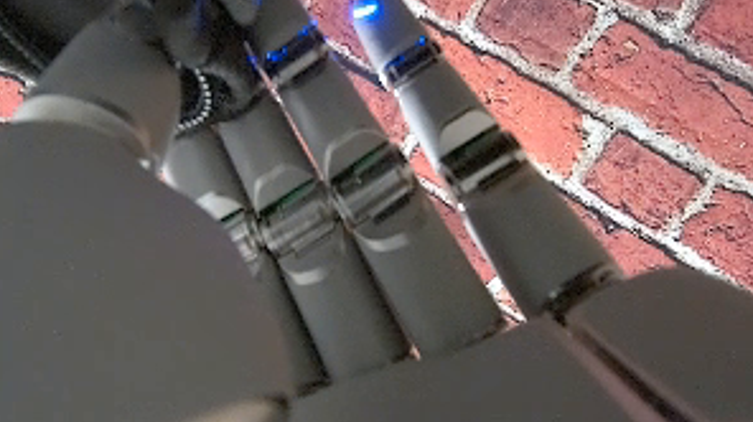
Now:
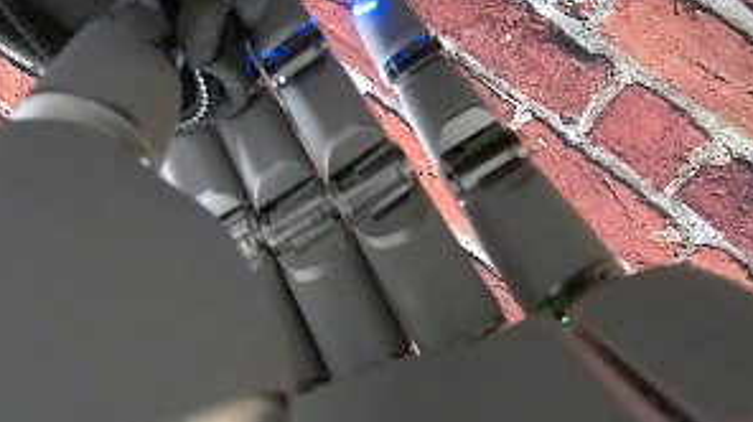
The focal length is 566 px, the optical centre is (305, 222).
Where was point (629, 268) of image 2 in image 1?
[746, 181]
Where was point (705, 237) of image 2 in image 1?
out of view
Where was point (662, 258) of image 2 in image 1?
out of view
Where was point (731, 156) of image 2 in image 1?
out of view
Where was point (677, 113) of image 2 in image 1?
out of view
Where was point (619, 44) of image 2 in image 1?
out of view
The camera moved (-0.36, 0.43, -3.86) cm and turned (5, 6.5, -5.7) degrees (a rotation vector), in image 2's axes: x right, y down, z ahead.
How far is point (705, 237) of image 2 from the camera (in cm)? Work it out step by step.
Match in image 1: out of view, so can't triangulate
Estimated depth ~ 51.3 cm
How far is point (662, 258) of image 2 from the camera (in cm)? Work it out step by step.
Match in image 1: out of view, so can't triangulate
Estimated depth ~ 52.9 cm
